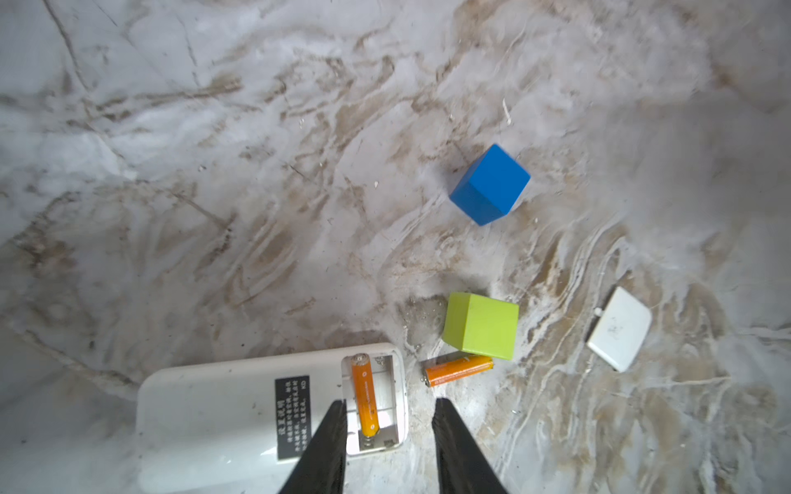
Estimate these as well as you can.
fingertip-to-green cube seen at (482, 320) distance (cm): 8
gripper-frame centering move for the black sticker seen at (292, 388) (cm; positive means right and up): [-5, -3]
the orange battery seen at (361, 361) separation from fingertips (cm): 6
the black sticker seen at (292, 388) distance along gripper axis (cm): 4
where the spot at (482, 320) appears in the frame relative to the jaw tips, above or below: above
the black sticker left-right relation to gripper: left
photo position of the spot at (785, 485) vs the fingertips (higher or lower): lower
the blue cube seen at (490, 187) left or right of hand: right
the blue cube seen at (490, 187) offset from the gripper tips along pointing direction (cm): 10
